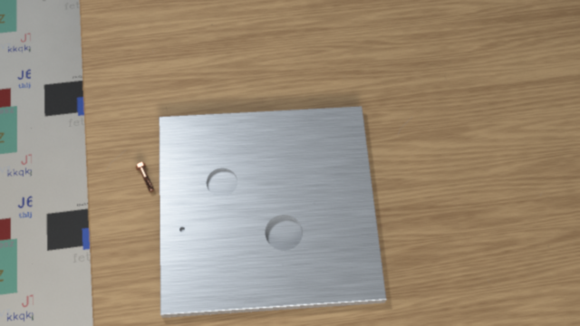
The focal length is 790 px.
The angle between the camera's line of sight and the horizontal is 65 deg.
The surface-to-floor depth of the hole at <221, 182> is 0.005 m.
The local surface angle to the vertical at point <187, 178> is 90 deg.
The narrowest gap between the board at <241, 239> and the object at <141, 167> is 0.006 m.
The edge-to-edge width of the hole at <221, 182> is 0.031 m.
